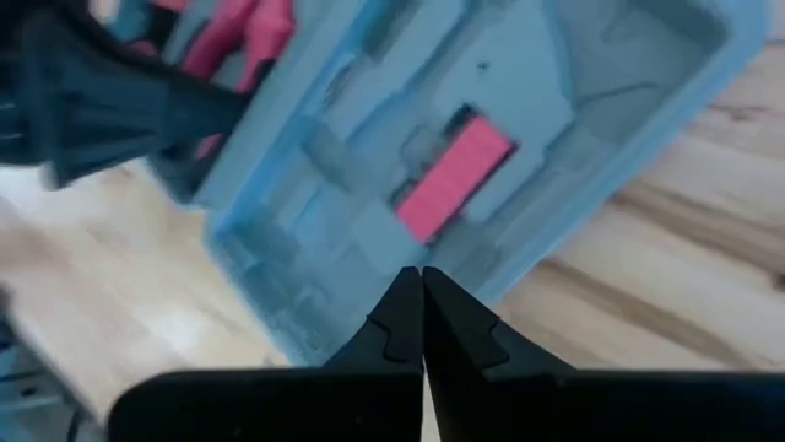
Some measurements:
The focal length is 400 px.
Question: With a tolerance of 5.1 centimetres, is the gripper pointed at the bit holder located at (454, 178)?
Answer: yes

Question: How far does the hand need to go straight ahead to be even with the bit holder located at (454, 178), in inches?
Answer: 2.2 inches

